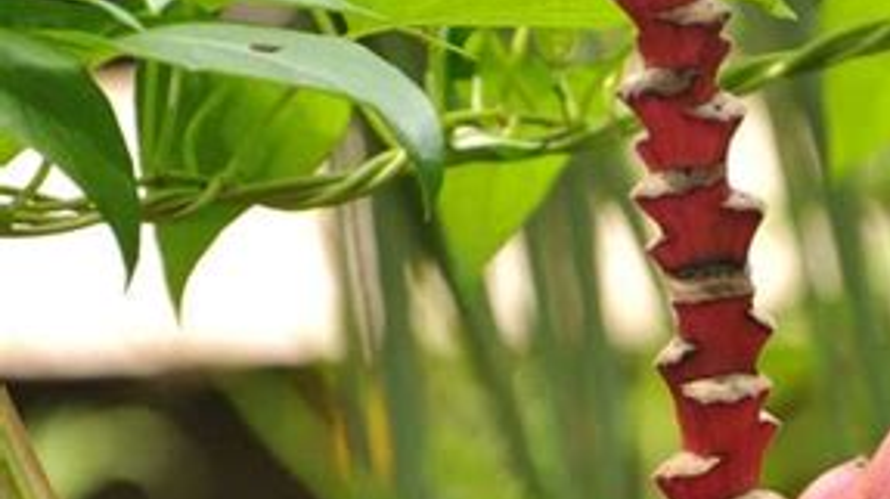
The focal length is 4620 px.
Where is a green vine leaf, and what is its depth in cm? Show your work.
Position in the image: (305, 75)
Edge pixels: (134, 32), (438, 122)
Span in pixels = sqrt((438 - 134)^2 + (122 - 32)^2) = 317 px
Physical span ≈ 4.6 cm
Distance = focal length * physical span / span in pixels = 4620 * 4.6 / 317 = 67.0 cm
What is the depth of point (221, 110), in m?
0.803
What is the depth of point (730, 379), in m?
0.677
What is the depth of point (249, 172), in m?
0.809
